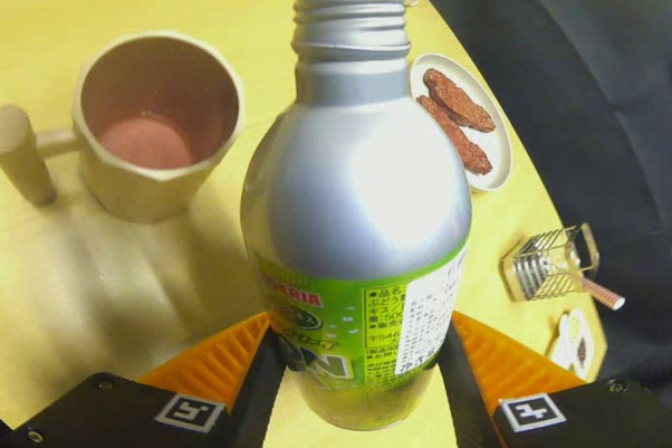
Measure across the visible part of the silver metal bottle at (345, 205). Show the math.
Actual size ≈ 5.8 cm
Edge pixels: (245, 239), (462, 167)
Size in pixels = √((462 − 245)² + (239 − 167)²) = 229 px
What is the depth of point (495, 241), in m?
0.42
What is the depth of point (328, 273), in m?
0.08
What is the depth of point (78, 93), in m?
0.12
